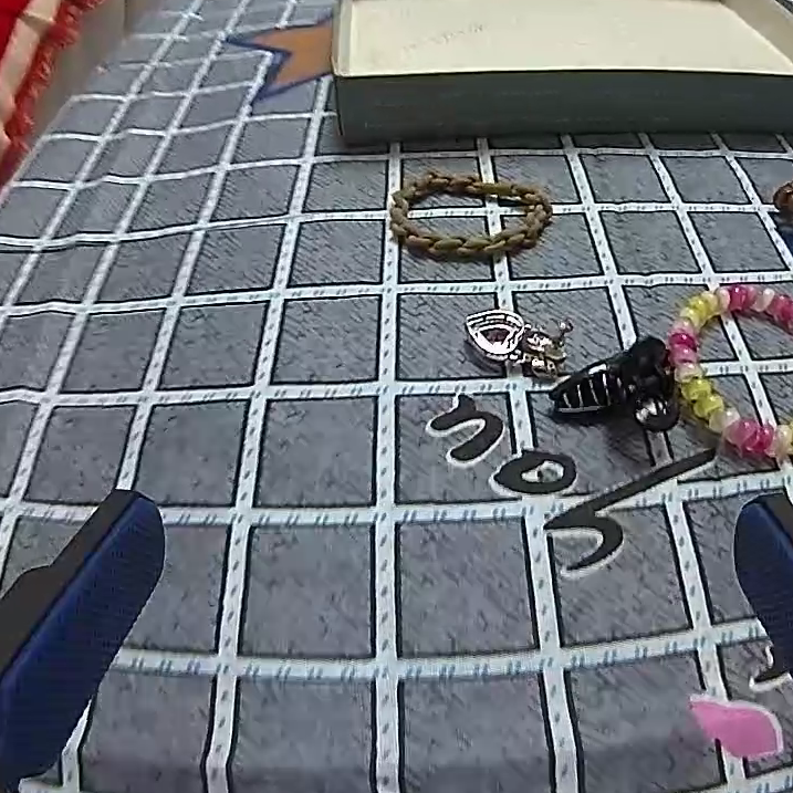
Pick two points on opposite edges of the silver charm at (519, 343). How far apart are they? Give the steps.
Physical span ≈ 3.2 cm
Opposite edges: (466, 333), (564, 352)
Span in the image = √((564 - 466)² + (352 - 333)²) = 100 px
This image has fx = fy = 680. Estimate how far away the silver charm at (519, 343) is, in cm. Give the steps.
Distance = focal length × physical span / span in the image = 680 × 3.2 / 100 = 21.8 cm
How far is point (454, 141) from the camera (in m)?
0.308
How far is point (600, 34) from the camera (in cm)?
39.7
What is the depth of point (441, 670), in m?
0.145
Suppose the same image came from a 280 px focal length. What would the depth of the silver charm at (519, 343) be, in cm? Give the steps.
Distance = focal length × physical span / span in the image = 280 × 3.2 / 100 = 9.0 cm
